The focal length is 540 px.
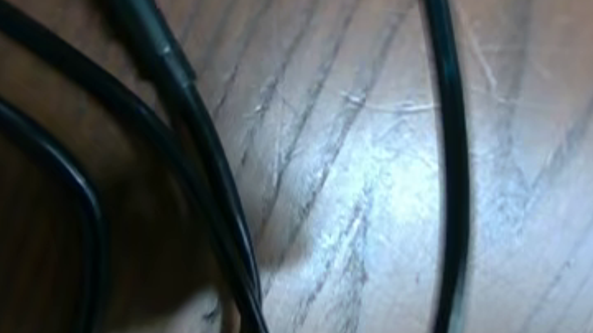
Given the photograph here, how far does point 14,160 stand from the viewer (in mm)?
99

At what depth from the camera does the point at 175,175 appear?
0.108 m

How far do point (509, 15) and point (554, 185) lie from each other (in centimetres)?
5.1

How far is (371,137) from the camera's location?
12.2 centimetres

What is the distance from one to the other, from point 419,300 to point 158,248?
68mm

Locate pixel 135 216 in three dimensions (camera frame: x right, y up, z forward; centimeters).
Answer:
(-3.1, -1.0, 10.8)

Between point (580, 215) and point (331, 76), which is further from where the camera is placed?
point (580, 215)

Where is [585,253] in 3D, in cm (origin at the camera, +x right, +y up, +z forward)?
(9.1, -2.7, 15.7)

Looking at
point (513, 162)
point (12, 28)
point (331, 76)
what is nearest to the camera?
point (12, 28)

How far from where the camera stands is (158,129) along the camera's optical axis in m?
0.104

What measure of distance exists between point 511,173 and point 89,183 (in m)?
0.102

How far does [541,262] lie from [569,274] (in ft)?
0.048

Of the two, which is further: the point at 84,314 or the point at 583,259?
the point at 583,259

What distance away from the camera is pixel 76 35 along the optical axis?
0.323 ft

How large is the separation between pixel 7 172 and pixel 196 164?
3.2 cm

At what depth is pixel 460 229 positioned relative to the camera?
0.137 metres

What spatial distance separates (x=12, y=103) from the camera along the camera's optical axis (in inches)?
3.83

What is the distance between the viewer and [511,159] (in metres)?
0.138

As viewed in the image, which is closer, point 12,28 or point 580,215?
point 12,28

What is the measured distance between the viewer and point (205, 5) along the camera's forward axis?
0.342 feet

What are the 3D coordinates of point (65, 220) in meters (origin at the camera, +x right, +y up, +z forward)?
(-0.042, -0.010, 0.104)

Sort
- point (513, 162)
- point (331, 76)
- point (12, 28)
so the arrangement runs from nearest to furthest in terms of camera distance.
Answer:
point (12, 28) → point (331, 76) → point (513, 162)
